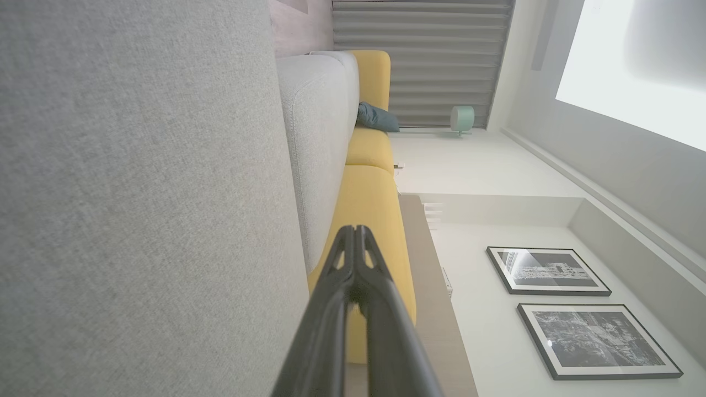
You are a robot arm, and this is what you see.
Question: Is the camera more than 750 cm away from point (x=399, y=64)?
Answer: no

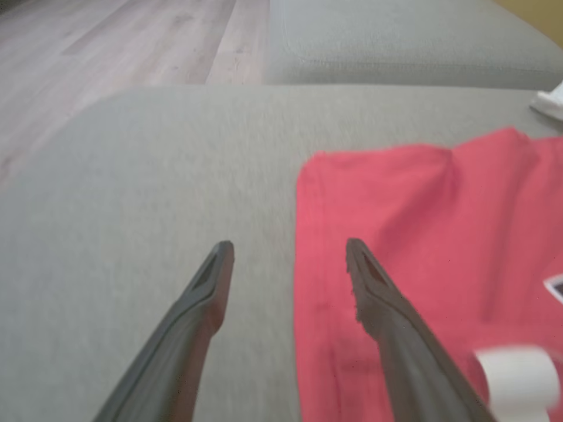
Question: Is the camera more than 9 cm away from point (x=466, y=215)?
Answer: yes

